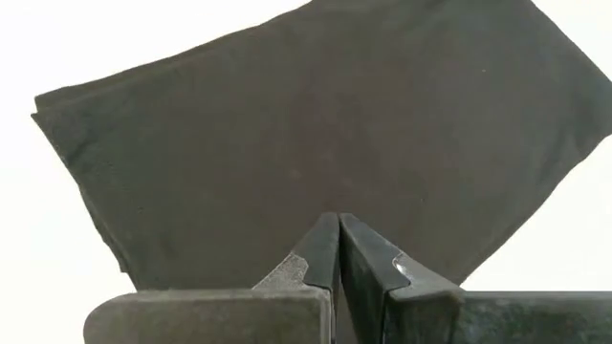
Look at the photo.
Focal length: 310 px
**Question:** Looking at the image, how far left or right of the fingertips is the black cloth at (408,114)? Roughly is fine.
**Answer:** 3in to the right

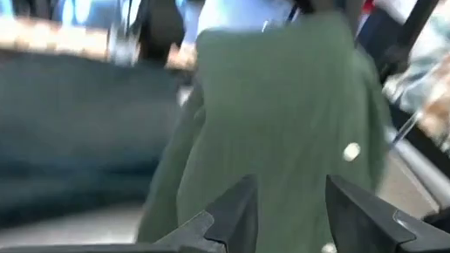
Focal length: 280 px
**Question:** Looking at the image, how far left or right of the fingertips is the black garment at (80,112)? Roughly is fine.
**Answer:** 10in to the left

